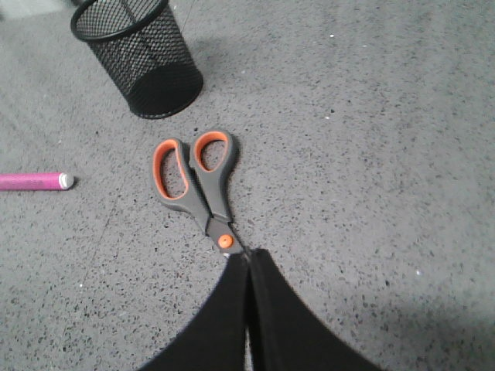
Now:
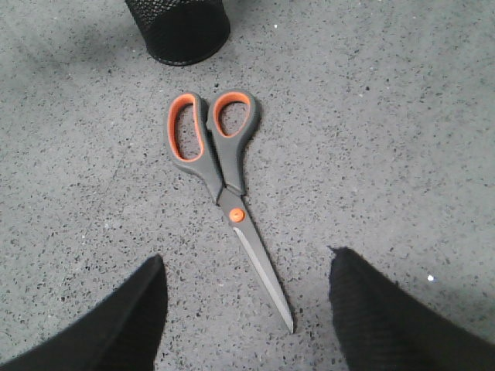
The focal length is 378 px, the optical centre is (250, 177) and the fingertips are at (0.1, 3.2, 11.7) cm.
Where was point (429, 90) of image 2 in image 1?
[388, 103]
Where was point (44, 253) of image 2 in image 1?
[44, 307]
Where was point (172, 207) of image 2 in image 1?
[164, 244]
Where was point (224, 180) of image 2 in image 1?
[210, 211]
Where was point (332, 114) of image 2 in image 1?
[303, 138]
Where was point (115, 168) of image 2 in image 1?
[108, 217]
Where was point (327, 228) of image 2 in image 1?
[313, 241]
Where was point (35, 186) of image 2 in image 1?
[33, 245]
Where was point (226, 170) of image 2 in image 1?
[211, 201]
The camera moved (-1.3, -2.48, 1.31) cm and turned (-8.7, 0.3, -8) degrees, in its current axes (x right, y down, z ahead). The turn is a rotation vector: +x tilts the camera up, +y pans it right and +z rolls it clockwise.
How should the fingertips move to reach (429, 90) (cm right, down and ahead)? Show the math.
Match in image 1: (388, 103)
Lens distortion: small
Without the rotation = (388, 103) rotated by (8.7, -0.3, 8) degrees = (404, 62)
Disparity in y = 62 - 90 = -28 px
Pixels from centre = 62 - 177 = -115 px
Depth = (focal length · move down - pixels from centre · move ahead) / disparity = (378 · (-2.48) - (-115) · 1.31) / (-28) = (-937.44 - (-150.65)) / (-28) = -786.79 / (-28) = 28.1 cm
Right of the camera = (x - centre x) · depth / focal length = (429 - 250) · 28.1 / 378 = 13.3 cm
Down from the camera = (y - centre y) · depth / focal length = (90 - 177) · 28.1 / 378 = -6.5 cm
From the fingertips = (right, down, depth) - fingertips = (13.3, -6.5, 28.1) - (0.1, 3.2, 11.7) = (13.2, -9.7, 16.4) cm
Would the fingertips close on that exact spot? no
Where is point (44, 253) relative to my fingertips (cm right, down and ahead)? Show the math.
Match in image 1: (44, 307)
Lens distortion: small
Without the rotation = (44, 307) rotated by (8.7, -0.3, 8) degrees = (37, 217)
Disparity in y = 217 - 253 = -36 px
Pixels from centre = 217 - 177 = 40 px
Depth = (focal length · move down - pixels from centre · move ahead) / disparity = (378 · (-2.48) - 40 · 1.31) / (-36) = (-937.44 - 52.4) / (-36) = -989.84 / (-36) = 27.5 cm
Right of the camera ≈ -14.8 cm
Down from the camera ≈ 5.4 cm
From the fingertips = (right, down, depth) - fingertips = (-14.8, 5.4, 27.5) - (0.1, 3.2, 11.7) = (-14.9, 2.2, 15.8) cm
Would the fingertips close on that exact spot? no
